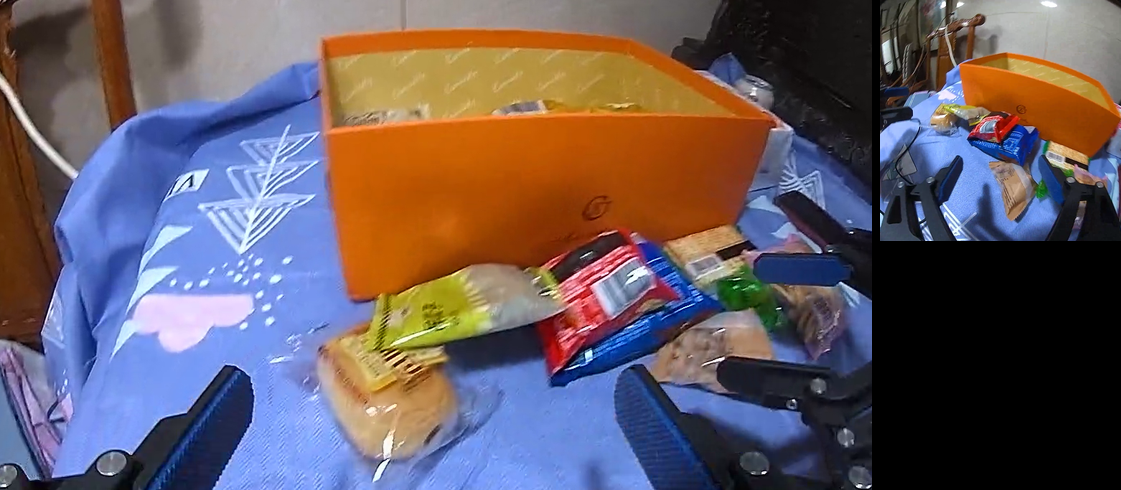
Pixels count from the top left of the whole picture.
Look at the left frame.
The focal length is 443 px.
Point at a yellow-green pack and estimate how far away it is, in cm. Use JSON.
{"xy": [462, 310], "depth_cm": 20.4}
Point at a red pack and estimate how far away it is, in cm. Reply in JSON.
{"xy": [606, 292], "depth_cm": 21.3}
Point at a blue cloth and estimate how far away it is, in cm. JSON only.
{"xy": [269, 292], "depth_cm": 27.7}
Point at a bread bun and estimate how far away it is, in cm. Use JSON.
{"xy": [387, 396], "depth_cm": 18.1}
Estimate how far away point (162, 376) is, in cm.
22.0
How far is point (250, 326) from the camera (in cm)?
25.5
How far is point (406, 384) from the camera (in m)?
0.18
